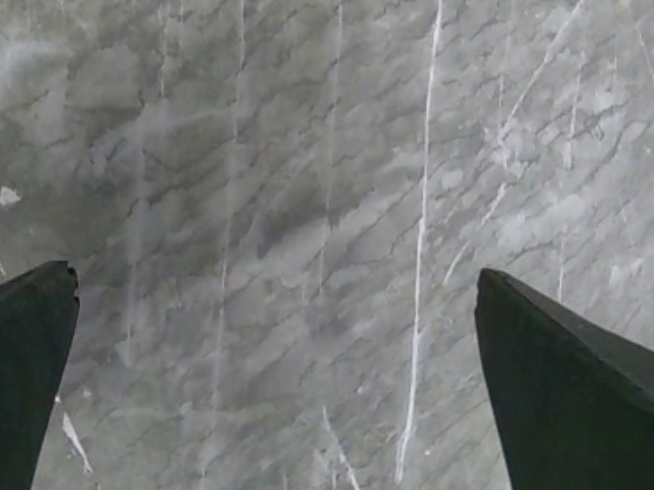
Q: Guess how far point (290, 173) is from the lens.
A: 0.224 m
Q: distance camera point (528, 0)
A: 0.263 m
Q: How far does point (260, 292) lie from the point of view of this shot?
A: 0.226 m
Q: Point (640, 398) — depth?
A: 0.082 m
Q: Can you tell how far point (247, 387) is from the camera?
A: 0.230 m
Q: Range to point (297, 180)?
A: 0.226 m
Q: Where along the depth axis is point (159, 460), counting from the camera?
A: 0.218 m
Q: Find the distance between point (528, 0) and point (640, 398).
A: 0.216 m
